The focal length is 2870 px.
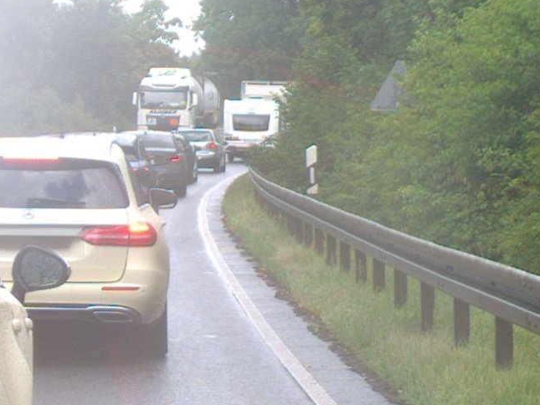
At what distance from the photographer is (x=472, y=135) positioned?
35.9m

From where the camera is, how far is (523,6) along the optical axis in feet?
122

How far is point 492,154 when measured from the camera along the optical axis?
35.2 m

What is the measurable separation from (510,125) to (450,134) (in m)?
1.35

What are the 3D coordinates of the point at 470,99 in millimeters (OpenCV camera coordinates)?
(2640, -1355, 38061)

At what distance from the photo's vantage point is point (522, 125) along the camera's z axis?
35.2 metres

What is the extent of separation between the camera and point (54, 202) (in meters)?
18.1

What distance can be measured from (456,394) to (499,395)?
655 mm

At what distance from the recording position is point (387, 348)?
19071 mm

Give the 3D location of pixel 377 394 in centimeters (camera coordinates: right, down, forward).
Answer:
(62, 110, 1666)

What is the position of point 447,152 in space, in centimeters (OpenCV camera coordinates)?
(222, -62, 3618)

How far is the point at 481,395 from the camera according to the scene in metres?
15.5

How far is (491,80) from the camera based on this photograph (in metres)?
36.2

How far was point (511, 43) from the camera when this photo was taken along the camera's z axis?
35.7 metres
